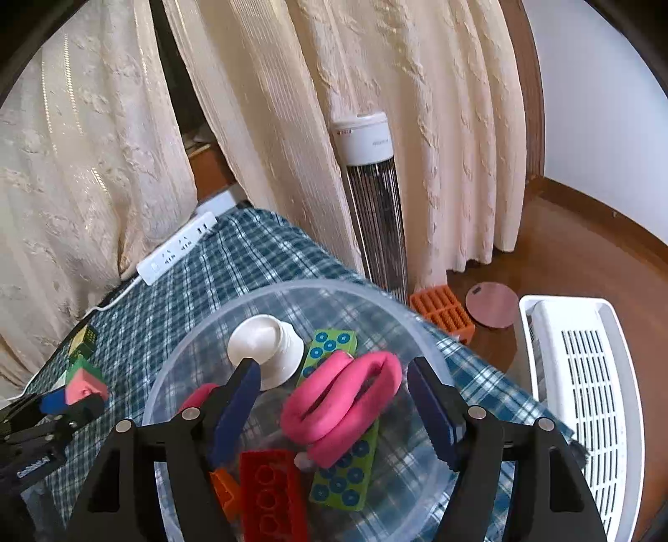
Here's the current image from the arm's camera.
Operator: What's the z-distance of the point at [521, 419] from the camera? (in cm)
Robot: 11.2 cm.
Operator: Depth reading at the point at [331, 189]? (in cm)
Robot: 46.5 cm.
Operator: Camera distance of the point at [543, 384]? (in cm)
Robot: 24.8 cm.
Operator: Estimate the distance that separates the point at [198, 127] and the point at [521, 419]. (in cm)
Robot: 69.6 cm.
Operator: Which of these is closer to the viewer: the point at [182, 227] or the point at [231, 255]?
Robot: The point at [231, 255].
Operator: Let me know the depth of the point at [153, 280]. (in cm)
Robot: 39.2 cm.
